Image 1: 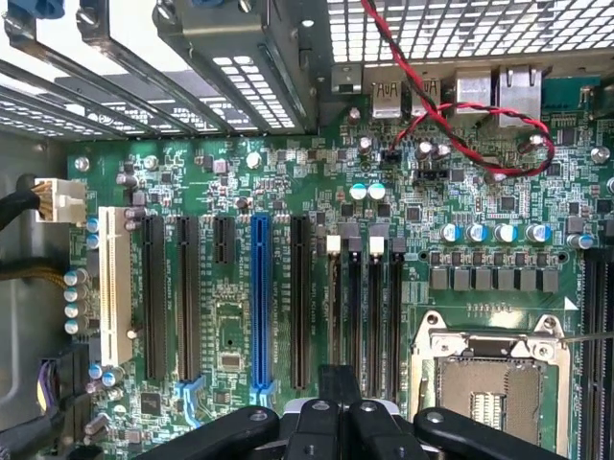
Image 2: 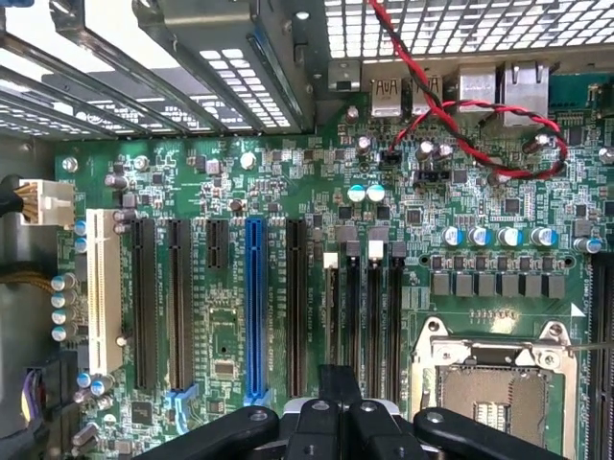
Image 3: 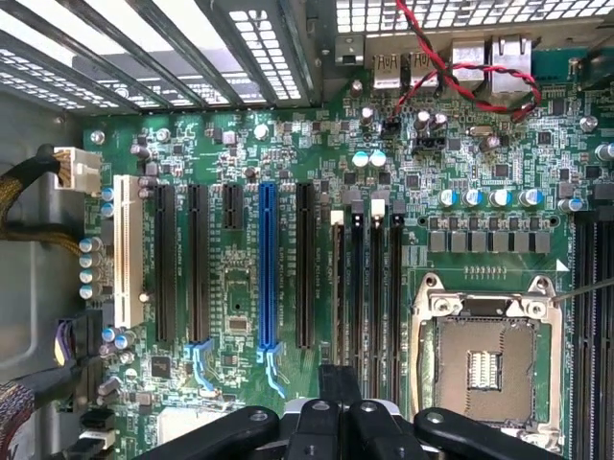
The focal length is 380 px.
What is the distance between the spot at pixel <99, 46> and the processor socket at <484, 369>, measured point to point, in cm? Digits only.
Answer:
23.3
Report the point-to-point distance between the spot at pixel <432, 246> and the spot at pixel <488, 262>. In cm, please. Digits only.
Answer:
3.1
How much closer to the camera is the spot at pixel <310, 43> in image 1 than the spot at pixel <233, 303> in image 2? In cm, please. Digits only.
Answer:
5.9
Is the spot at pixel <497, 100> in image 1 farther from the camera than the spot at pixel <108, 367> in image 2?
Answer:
No
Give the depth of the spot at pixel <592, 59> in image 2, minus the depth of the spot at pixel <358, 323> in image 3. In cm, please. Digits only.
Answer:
-5.9
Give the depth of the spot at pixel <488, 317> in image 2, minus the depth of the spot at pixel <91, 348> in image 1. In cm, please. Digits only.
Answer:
-3.0
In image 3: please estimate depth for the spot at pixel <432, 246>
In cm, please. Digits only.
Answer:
19.8
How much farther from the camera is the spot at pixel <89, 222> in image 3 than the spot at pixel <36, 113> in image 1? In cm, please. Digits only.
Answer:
6.7
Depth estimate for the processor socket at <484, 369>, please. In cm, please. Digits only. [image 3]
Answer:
20.0
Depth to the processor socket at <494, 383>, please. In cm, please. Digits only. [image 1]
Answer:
18.9
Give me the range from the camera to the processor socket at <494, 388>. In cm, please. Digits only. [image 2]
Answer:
18.2
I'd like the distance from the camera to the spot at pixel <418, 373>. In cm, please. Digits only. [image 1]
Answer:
19.4
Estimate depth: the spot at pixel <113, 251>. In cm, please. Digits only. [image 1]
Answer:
19.8
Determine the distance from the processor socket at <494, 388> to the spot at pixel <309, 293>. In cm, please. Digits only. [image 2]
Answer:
10.1
